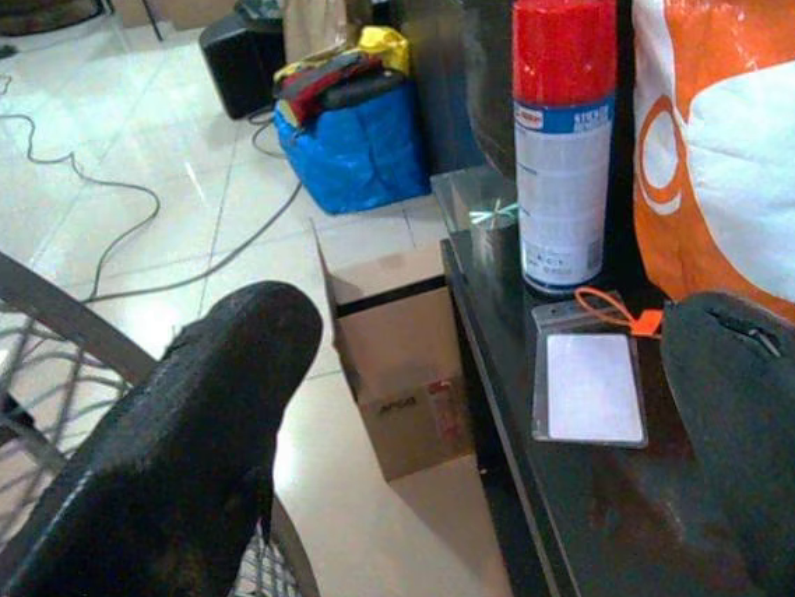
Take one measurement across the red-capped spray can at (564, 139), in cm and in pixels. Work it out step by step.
Actual size ≈ 5.6 cm
Opposite edges: (516, 139), (609, 139)
Size in the image = 609 - 516 = 93 px
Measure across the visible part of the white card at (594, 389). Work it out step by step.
Actual size ≈ 5.3 cm
Opposite edges: (547, 390), (637, 389)
Size in the image = sqrt((637 - 547)^2 + (390 - 389)^2) = 90 px
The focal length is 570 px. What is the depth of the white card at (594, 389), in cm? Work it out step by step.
Depth = focal length * actual size / size in the image = 570 * 5.3 / 90 = 33.6 cm
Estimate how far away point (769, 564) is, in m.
0.071
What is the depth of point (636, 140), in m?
0.335
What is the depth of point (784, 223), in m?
0.253
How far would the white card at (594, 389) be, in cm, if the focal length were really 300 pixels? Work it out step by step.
Depth = focal length * actual size / size in the image = 300 * 5.3 / 90 = 17.7 cm
